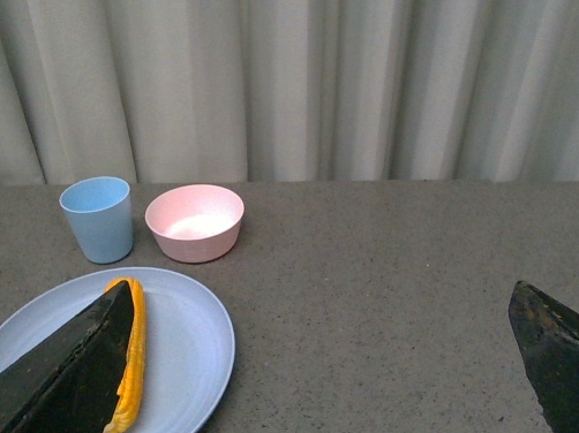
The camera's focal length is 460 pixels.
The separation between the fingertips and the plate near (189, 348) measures 35.3 cm.
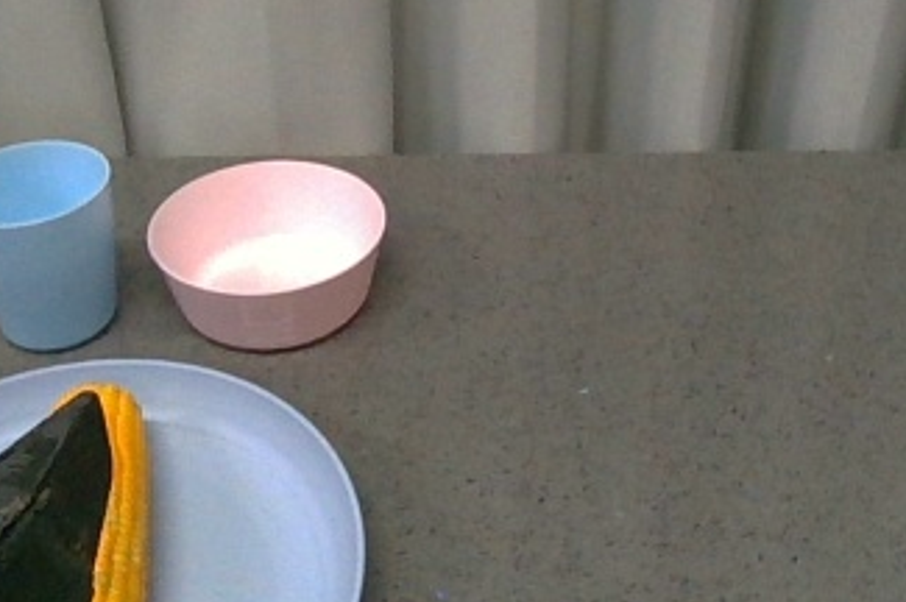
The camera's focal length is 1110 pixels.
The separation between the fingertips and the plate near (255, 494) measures 37.2 cm.
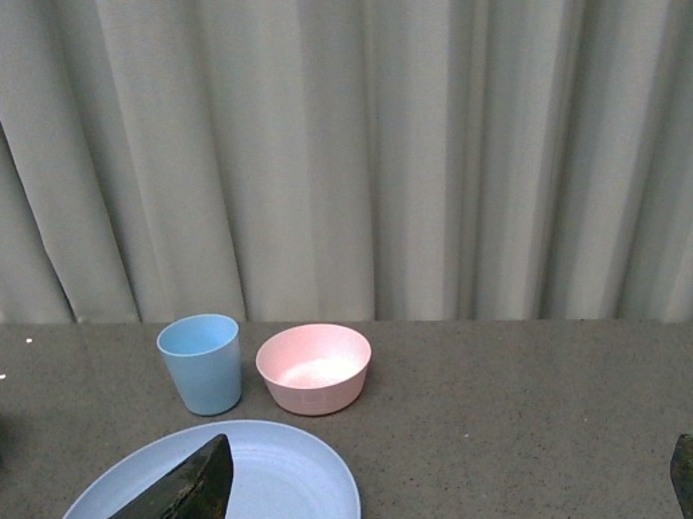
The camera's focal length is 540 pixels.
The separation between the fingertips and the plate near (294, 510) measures 35.8 cm.
